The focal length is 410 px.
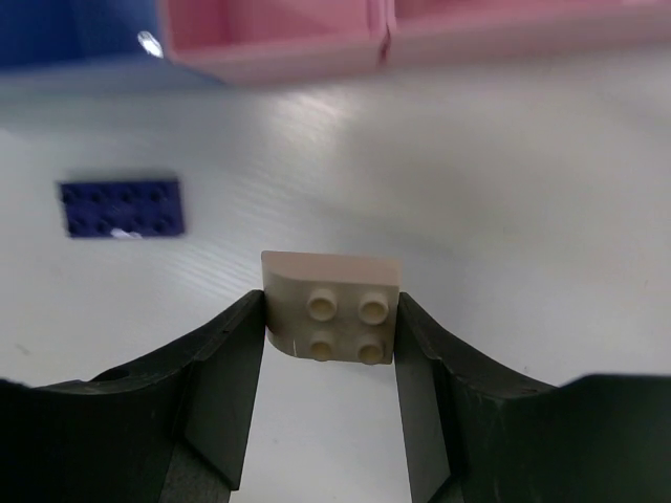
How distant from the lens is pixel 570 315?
0.23 m

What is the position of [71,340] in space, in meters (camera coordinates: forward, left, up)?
(0.250, 0.168, -0.056)

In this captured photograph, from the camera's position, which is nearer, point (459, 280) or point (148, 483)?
point (148, 483)

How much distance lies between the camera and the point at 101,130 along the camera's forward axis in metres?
0.22

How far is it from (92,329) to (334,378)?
15.0 centimetres

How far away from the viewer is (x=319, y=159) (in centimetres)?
21.5

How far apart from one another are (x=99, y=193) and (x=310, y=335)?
0.15 meters

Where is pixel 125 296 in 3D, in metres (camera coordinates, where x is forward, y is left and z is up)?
(0.241, 0.129, -0.028)

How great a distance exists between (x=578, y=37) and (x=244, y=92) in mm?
151

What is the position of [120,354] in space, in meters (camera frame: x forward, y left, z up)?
(0.251, 0.138, -0.065)

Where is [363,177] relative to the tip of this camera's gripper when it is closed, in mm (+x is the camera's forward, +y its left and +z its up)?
(67, -15, 56)

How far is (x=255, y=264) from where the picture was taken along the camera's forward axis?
0.23 meters

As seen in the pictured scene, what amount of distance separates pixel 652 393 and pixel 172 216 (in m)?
0.22

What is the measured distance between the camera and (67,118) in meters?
0.21

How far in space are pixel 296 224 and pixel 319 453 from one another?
0.15m

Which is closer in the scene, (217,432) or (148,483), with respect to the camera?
(148,483)

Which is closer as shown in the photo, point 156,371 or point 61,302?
point 156,371

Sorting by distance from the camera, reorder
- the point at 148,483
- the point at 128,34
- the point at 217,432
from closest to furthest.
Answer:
the point at 148,483 < the point at 217,432 < the point at 128,34

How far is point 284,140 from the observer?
0.699 feet

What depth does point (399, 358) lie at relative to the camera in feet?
0.39

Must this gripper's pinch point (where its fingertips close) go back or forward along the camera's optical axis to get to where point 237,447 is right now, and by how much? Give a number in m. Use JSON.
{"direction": "back", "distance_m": 0.042}

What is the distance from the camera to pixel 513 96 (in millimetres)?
202

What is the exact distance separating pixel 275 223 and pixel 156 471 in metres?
0.17

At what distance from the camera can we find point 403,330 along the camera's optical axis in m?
0.12

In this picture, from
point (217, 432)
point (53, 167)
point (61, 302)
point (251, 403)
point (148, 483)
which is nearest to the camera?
point (148, 483)

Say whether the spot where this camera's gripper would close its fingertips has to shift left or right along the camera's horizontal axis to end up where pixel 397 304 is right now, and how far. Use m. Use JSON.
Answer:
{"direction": "right", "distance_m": 0.022}

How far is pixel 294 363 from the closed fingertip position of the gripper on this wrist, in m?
0.11
